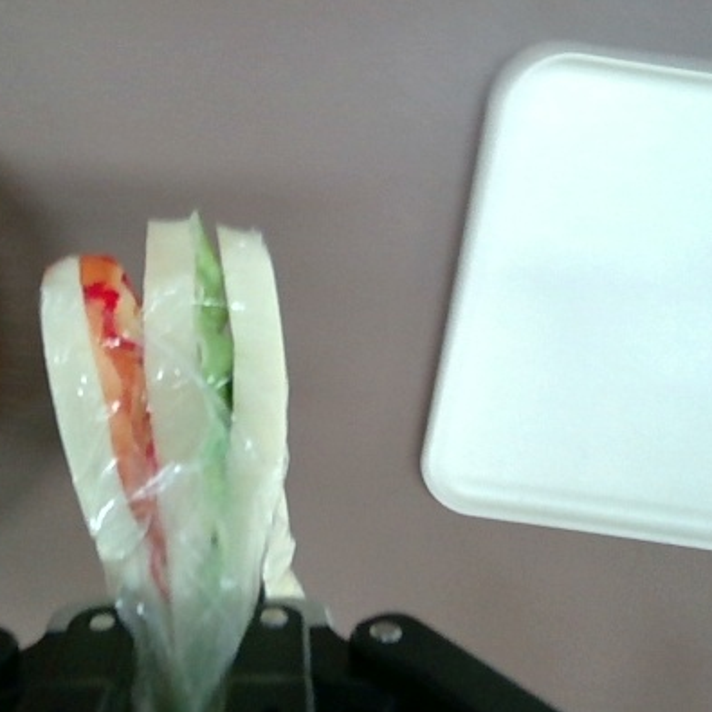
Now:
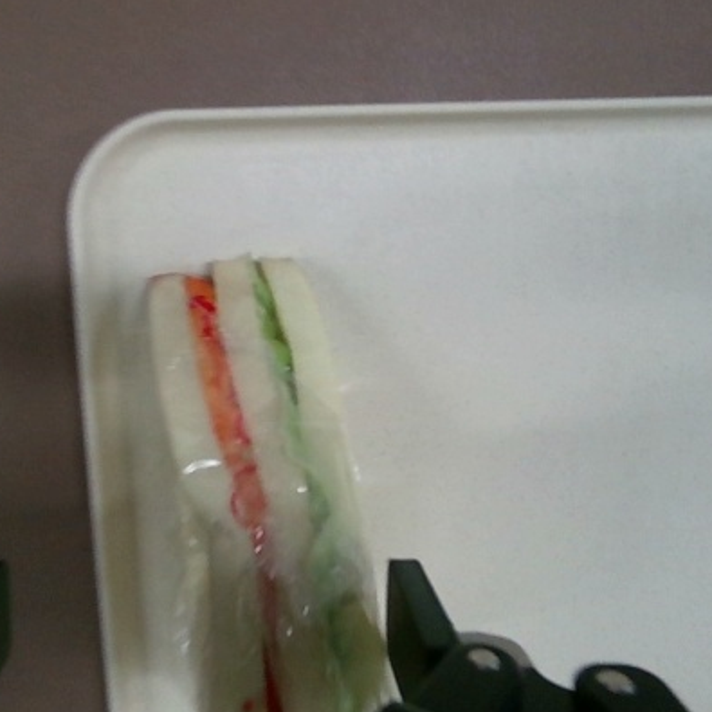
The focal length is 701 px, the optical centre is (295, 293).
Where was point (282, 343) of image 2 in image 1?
moved
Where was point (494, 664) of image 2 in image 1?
on the gripper
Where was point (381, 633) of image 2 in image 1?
on the gripper
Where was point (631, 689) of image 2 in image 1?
on the gripper
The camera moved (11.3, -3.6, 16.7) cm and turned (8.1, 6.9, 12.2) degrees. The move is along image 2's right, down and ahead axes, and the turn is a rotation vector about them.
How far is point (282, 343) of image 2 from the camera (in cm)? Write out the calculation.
In image 1: it moved, so can't triangulate
Depth ≈ 20.1 cm
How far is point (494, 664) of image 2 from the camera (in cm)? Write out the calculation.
In image 1: it moves with the camera, so can't triangulate
Depth ≈ 10.4 cm
